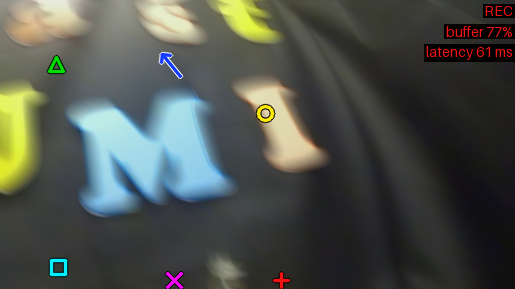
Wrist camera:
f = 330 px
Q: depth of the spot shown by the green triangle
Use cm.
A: 73.7
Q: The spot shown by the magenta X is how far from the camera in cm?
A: 61.7
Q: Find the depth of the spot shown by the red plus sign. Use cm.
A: 72.8
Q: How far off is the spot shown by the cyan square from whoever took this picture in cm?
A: 51.2
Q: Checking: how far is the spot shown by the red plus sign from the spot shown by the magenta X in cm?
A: 26.3
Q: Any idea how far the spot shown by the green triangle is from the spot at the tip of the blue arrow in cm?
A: 29.5
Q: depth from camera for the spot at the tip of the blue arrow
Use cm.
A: 88.8
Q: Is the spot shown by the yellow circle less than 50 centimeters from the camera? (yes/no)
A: no
